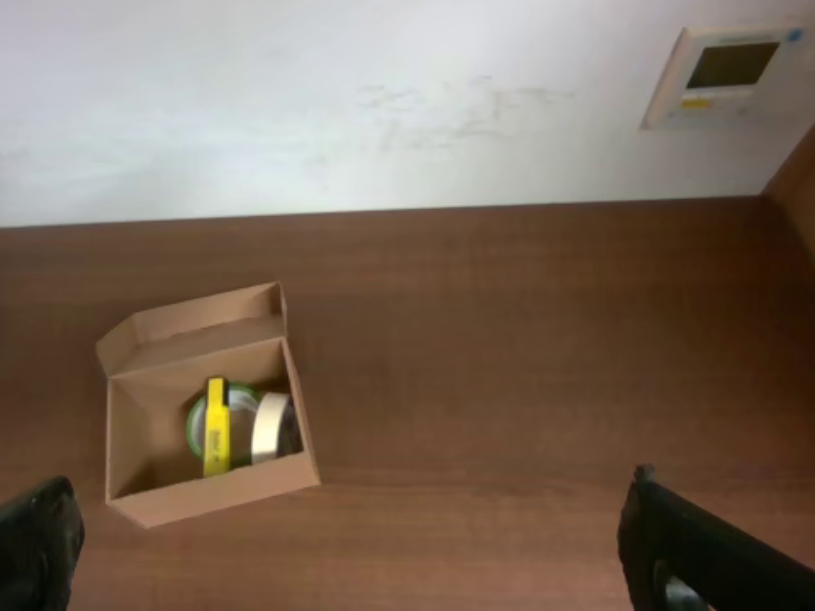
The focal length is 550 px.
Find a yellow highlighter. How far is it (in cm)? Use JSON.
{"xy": [218, 425], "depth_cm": 57.5}
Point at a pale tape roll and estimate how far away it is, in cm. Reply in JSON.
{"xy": [275, 438], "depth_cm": 54.6}
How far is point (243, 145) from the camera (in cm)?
73.6
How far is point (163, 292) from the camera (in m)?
0.768
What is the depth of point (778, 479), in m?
0.571
